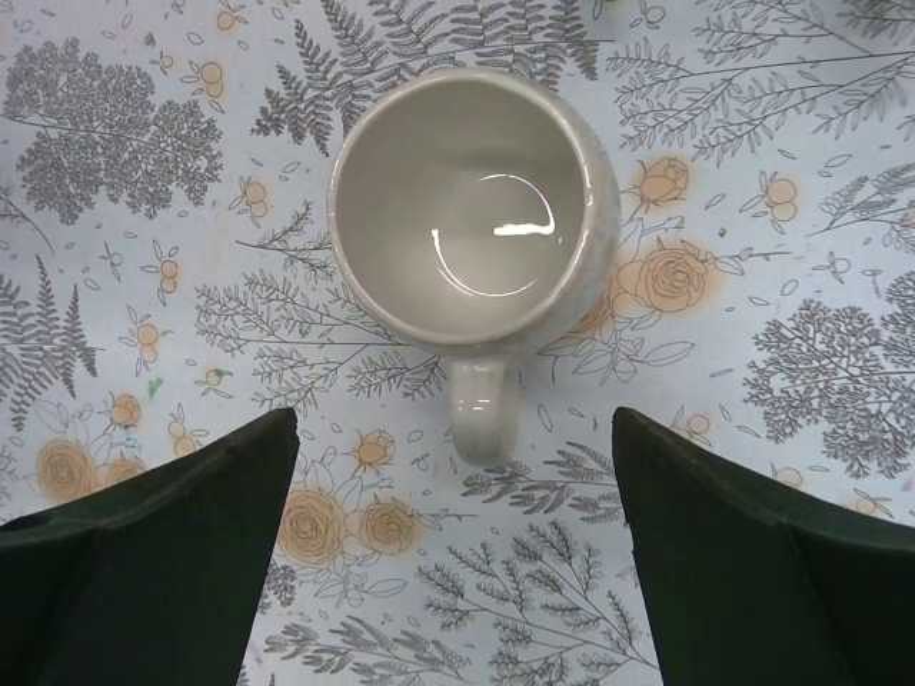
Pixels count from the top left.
left or right from the jaws to the white mug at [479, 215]:
Right.
the white mug forward separation from fingertips along the tool axis:
12.0 cm.
